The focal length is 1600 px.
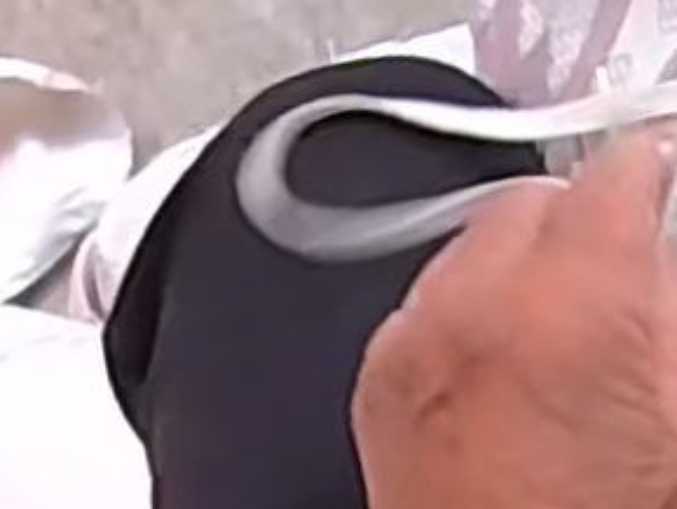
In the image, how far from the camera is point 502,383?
29.1cm

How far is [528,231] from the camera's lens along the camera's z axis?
319mm

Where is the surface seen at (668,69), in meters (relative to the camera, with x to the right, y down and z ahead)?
(0.076, -0.043, 0.362)

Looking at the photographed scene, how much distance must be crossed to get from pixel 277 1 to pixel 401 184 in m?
0.480

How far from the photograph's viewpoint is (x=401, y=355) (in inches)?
12.17

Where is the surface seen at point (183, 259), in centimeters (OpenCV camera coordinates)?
(-3.8, 0.1, 42.1)

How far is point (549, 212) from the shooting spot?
325mm

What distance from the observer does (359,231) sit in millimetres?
384

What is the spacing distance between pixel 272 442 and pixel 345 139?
0.258 ft

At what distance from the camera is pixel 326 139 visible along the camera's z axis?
1.287 ft

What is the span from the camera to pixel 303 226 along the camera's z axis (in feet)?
1.266

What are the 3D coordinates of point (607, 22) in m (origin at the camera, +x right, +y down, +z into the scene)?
(0.066, -0.057, 0.389)

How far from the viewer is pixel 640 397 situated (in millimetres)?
291

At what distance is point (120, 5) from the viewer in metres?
0.861
